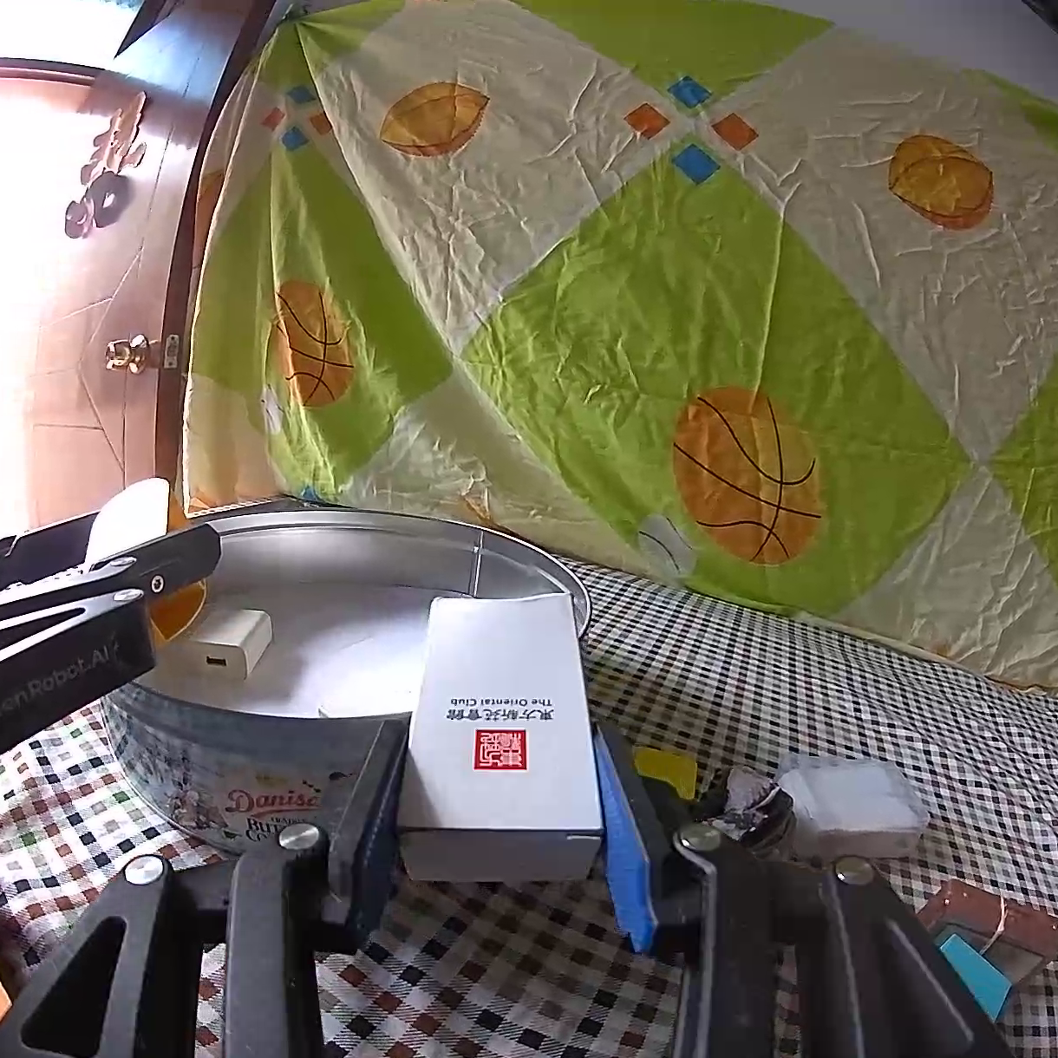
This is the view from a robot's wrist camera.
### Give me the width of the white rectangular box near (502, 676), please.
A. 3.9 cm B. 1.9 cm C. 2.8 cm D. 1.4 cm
A.

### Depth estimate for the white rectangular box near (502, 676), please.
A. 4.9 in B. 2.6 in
A.

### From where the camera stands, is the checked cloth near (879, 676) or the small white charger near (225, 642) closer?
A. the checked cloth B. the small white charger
B.

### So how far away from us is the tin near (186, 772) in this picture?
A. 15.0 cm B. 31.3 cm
A.

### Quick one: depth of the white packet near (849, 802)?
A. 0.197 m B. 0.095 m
A.

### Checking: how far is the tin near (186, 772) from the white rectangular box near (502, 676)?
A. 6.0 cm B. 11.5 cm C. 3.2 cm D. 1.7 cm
B.

